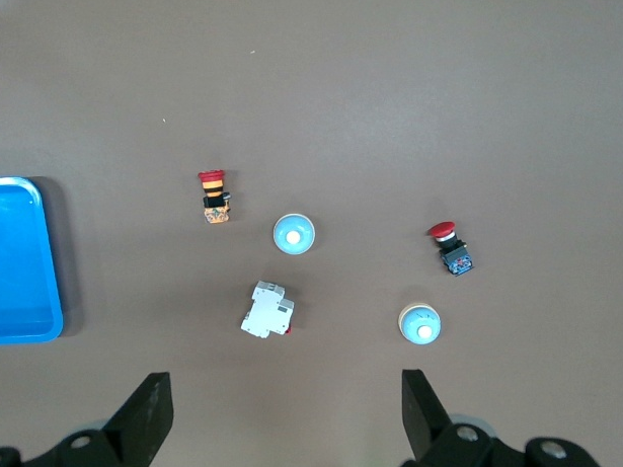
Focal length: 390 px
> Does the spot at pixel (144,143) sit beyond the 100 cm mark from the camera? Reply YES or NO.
NO
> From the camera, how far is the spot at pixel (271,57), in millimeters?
The z-distance from the camera to the spot at pixel (271,57) is 571 mm.
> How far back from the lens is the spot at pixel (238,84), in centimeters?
Seen from the camera, the spot at pixel (238,84) lies at a depth of 57.9 cm.
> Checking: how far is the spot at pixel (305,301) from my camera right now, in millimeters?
The z-distance from the camera to the spot at pixel (305,301) is 634 mm.
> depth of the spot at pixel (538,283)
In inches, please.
In camera coordinates, the spot at pixel (538,283) has a depth of 24.3 in.
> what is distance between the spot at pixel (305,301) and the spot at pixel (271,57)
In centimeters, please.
The distance separating the spot at pixel (305,301) and the spot at pixel (271,57) is roughly 37.5 cm.
